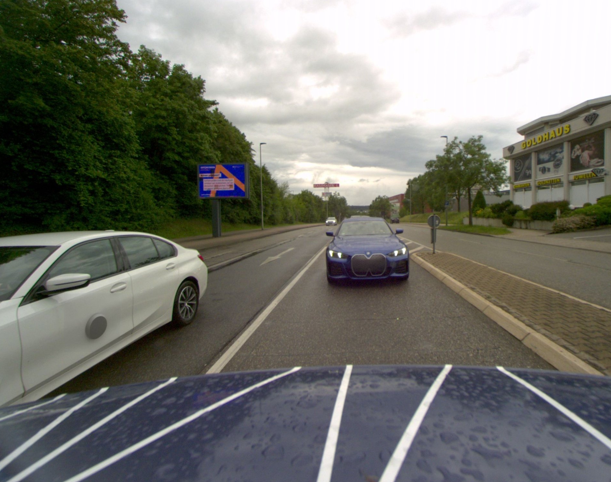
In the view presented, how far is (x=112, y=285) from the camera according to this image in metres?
3.55

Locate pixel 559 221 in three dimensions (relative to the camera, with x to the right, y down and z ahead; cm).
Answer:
(1735, -129, 1751)

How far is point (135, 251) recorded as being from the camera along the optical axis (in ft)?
13.3

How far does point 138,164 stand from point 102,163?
5384 millimetres

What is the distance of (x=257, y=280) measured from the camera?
322 inches

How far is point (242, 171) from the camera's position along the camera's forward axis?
23275 millimetres

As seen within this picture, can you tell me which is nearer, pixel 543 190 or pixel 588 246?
pixel 588 246

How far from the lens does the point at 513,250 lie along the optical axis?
1153 centimetres

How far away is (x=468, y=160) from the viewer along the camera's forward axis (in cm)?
2243

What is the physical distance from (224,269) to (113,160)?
12.0 meters

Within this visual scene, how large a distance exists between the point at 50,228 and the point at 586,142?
4143cm

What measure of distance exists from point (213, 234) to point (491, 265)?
24.4m

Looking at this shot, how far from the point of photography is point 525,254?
10.5 m

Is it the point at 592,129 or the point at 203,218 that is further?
the point at 203,218

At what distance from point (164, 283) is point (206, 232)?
2727 cm

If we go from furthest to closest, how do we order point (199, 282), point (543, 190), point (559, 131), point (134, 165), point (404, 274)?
1. point (543, 190)
2. point (559, 131)
3. point (134, 165)
4. point (404, 274)
5. point (199, 282)

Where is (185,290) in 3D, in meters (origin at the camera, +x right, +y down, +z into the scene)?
(-1.71, 0.71, 4.72)

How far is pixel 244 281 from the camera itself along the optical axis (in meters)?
8.17

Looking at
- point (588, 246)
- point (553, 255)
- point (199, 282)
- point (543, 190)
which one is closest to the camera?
point (199, 282)

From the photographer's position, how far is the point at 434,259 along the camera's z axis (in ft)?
29.1

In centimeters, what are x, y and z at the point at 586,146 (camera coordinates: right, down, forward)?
(2722, -907, 2398)

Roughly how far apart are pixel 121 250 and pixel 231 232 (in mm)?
27672

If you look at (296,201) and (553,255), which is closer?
(553,255)
